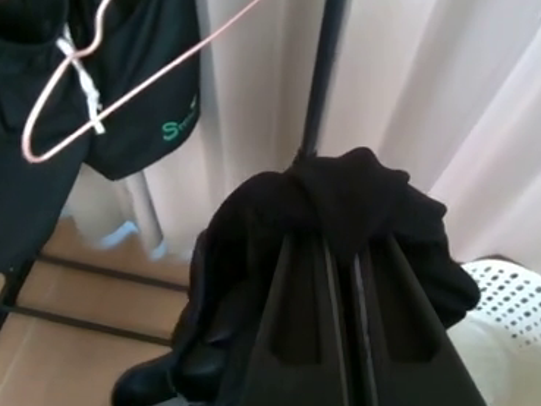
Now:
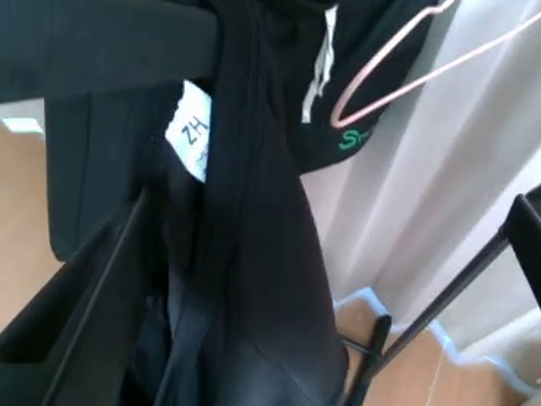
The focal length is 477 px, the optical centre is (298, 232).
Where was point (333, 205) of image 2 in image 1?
[202, 185]
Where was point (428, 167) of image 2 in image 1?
[262, 136]
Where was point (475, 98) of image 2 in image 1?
[273, 70]
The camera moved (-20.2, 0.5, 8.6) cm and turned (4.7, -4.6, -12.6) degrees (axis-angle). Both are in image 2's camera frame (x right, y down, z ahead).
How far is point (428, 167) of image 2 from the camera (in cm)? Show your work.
Same point in image 1: (262, 136)
Lens distortion: small
Without the rotation = (262, 136) rotated by (-4.7, 4.6, 12.6) degrees = (318, 175)
Parallax in x = 318 − 428 = -110 px
Pixels from centre = 318 − 298 = 20 px
Depth = (focal length × move right − pixels from centre × move ahead) ÷ parallax = (477 × (-20.2) − 20 × 8.6) ÷ (-110) = (-9635.4 − 172) ÷ (-110) = -9807.4 ÷ (-110) = 89.2 cm
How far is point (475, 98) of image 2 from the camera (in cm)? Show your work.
Same point in image 1: (273, 70)
Lens distortion: small
Without the rotation = (273, 70) rotated by (-4.7, 4.6, 12.6) degrees = (342, 115)
Parallax in x = 342 − 475 = -133 px
Pixels from centre = 342 − 298 = 44 px
Depth = (focal length × move right − pixels from centre × move ahead) ÷ parallax = (477 × (-20.2) − 44 × 8.6) ÷ (-133) = (-9635.4 − 378.4) ÷ (-133) = -10013.8 ÷ (-133) = 75.3 cm
